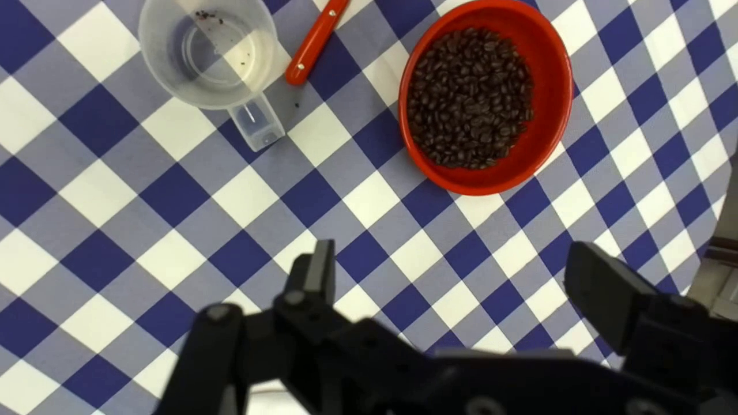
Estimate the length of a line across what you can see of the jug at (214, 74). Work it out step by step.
Real span ≈ 9.2 cm
Endpoints: (155, 79), (273, 70)
Span in the image = √((273 - 155)² + (79 - 70)²) = 118 px
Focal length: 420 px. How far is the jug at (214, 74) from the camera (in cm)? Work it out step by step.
Distance from the camera = focal length · real span / span in the image = 420 · 9.2 / 118 = 32.7 cm
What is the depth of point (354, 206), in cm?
40.5
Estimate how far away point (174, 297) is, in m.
0.38
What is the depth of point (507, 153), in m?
0.41
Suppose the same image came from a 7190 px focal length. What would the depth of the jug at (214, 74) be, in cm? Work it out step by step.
Distance from the camera = focal length · real span / span in the image = 7190 · 9.2 / 118 = 560.6 cm
